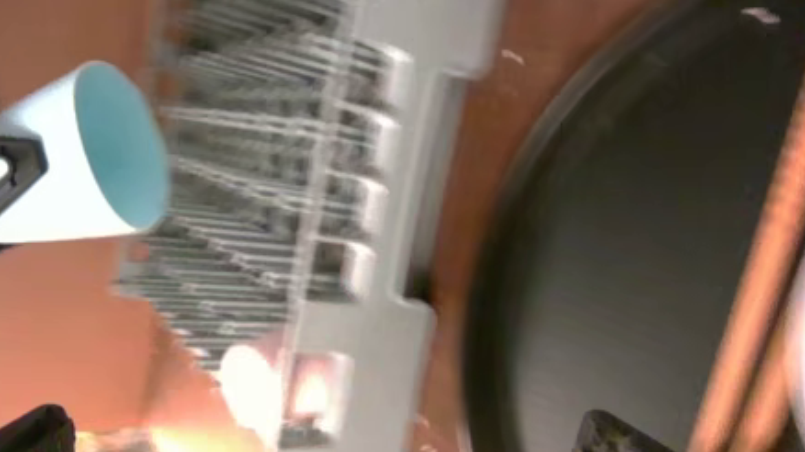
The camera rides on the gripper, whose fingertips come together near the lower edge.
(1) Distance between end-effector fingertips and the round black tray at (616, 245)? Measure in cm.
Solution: It measures 24.5 cm.
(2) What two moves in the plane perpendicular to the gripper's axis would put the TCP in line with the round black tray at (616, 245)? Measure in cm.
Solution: It's 14.4 cm to the right and 6.1 cm down.
